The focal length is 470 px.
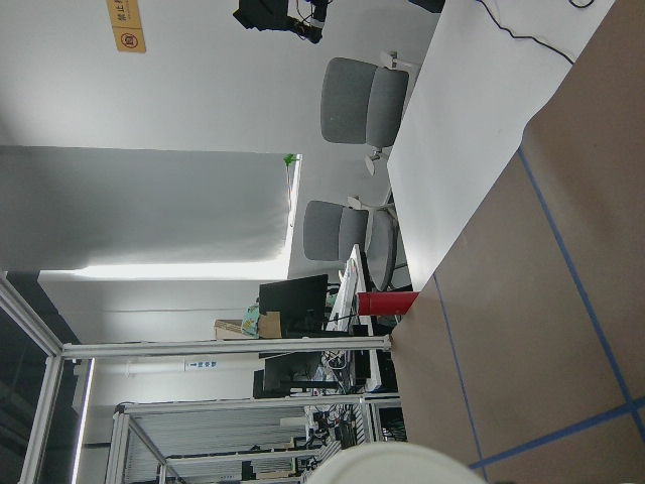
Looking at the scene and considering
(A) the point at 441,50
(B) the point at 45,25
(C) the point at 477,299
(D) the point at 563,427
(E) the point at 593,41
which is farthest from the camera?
(B) the point at 45,25

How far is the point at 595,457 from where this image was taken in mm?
573

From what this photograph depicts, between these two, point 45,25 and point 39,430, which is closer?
point 39,430

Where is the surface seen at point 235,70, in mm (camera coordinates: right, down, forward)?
(-524, -1010, 2763)

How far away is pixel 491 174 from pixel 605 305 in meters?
0.512

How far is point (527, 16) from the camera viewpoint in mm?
885

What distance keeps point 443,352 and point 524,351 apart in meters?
0.308

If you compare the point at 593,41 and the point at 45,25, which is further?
the point at 45,25

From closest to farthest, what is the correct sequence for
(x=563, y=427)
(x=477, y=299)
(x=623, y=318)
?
(x=623, y=318) < (x=563, y=427) < (x=477, y=299)

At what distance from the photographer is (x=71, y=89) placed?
275.3 cm

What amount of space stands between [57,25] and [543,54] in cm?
253.4

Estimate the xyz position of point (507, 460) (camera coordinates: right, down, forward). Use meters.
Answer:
(0.304, 0.364, 0.769)

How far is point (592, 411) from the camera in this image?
579 millimetres

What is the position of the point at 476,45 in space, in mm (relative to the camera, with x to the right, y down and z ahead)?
(355, -453, 1085)

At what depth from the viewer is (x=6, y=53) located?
8.316 ft

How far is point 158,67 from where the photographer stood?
2696 mm

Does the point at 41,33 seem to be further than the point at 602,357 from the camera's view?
Yes

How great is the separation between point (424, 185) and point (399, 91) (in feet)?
3.614

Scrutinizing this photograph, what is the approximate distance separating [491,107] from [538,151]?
0.375 m

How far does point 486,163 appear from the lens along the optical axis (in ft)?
3.408

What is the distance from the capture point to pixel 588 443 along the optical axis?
58.5 centimetres

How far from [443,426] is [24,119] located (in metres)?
3.065

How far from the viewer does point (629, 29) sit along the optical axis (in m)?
0.520
